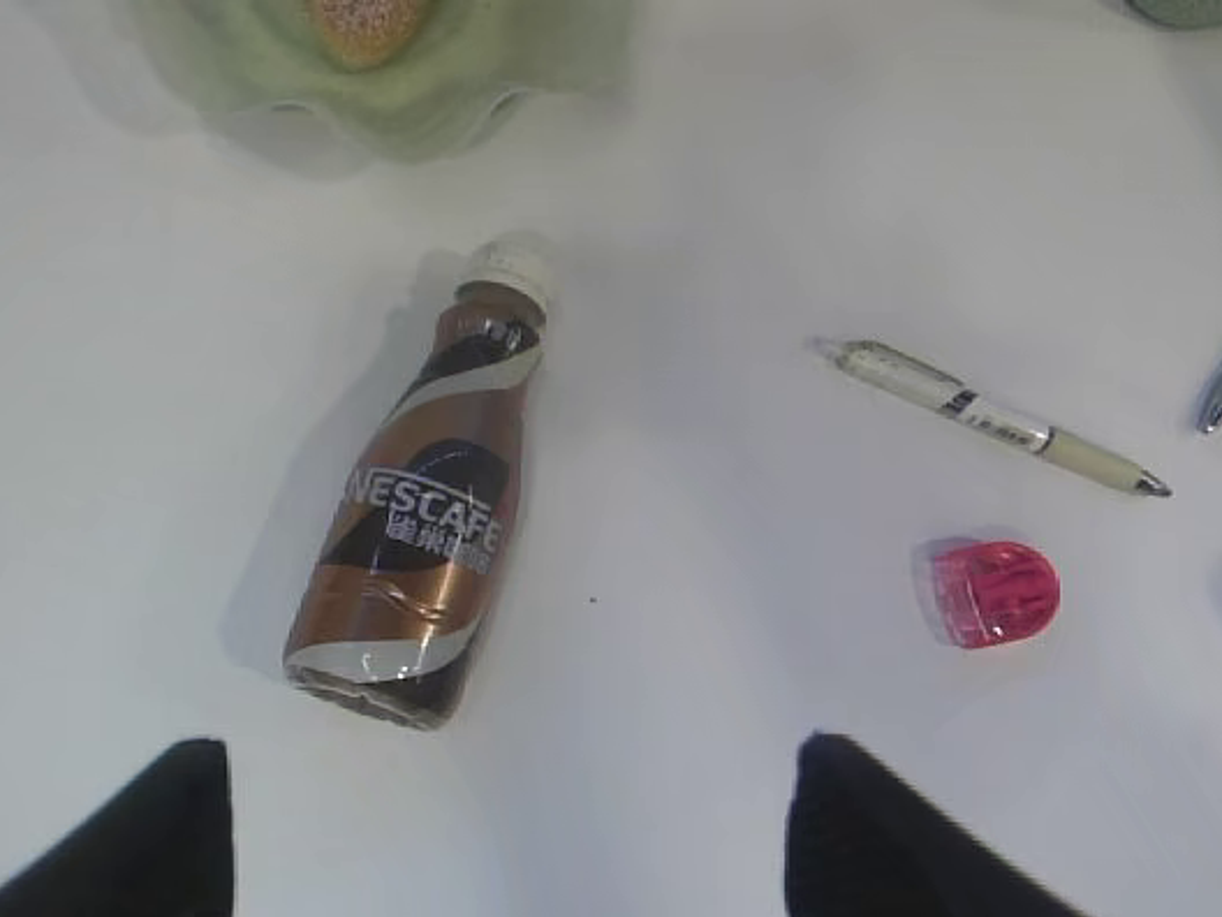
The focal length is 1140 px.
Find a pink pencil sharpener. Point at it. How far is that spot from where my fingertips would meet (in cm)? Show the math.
Where the fingertips would meet: pixel (514, 817), depth: about 12.0 cm
Pink pencil sharpener: pixel (996, 591), depth: about 41.8 cm
Forward = object depth - fingertip depth = 41.8 - 12.0 = 29.8 cm
Right of the fingertips: about 18.1 cm
Down from the fingertips: about -0.5 cm
Straight-line distance = sqrt(forward^2 + right^2 + down^2) = sqrt(29.8^2 + 18.1^2 + (-0.5)^2) = 34.9 cm
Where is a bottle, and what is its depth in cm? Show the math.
Position in the image: (394, 607)
Edges: (369, 445), (517, 499)
Size in the image = sqrt((517 - 369)^2 + (499 - 445)^2) = 158 px
Physical size: about 5.1 cm
Depth = focal length * physical size / size in the image = 1140 * 5.1 / 158 = 36.8 cm
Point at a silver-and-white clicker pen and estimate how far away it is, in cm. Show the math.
Position in the image: (869, 360)
Edges: (829, 343), (1169, 495)
Size in the image = sqrt((1169 - 829)^2 + (495 - 343)^2) = 372 px
Physical size: about 14.4 cm
Depth = focal length * physical size / size in the image = 1140 * 14.4 / 372 = 44.1 cm
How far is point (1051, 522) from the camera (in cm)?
44.3
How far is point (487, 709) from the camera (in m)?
0.40
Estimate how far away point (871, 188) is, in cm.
46.1
